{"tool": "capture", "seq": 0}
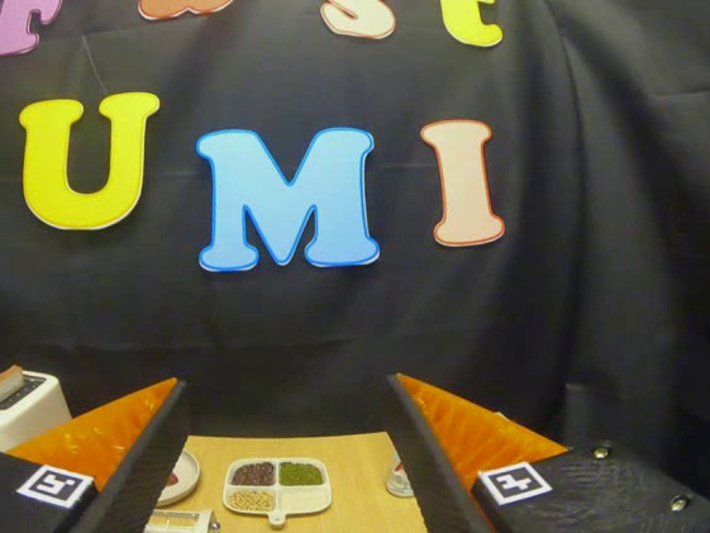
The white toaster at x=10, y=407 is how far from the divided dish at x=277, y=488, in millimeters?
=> Looks like 400 mm.
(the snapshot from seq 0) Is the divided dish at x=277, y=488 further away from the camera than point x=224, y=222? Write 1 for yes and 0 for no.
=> 0
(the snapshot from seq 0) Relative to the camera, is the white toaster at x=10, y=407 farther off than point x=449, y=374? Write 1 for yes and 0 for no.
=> 0
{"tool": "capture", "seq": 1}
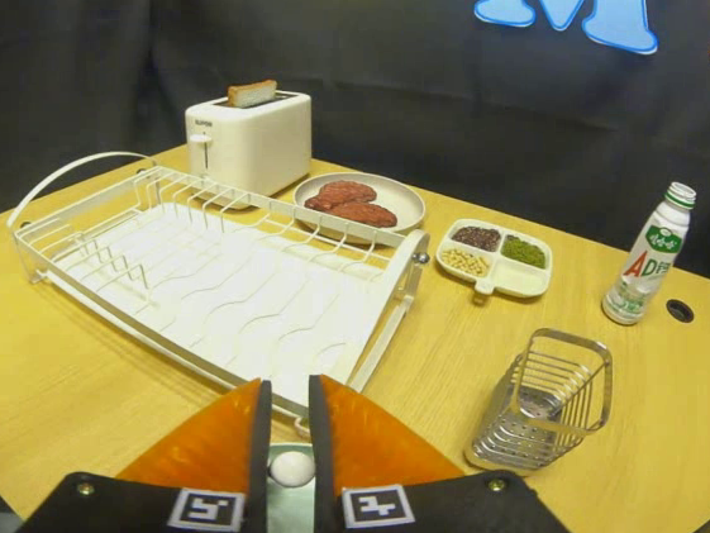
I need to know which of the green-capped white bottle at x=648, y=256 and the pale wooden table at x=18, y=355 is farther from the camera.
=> It's the green-capped white bottle.
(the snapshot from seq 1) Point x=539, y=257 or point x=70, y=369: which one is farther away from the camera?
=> Point x=539, y=257 is farther.
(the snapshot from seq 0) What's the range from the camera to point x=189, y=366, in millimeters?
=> Roughly 716 mm.
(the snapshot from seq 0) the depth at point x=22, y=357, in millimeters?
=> About 623 mm.
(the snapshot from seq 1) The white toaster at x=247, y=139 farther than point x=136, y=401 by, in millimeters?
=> Around 225 mm, I think.
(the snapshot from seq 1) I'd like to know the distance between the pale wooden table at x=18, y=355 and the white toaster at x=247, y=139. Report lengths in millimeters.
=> Best guess: 415 mm.
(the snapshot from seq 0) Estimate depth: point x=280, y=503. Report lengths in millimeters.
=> 479 mm or so.
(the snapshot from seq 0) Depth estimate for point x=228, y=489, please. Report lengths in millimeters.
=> Around 500 mm.
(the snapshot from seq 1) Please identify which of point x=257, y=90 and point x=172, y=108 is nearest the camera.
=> It's point x=257, y=90.
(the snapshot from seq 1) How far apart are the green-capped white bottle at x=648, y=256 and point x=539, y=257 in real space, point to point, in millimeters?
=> Looks like 167 mm.
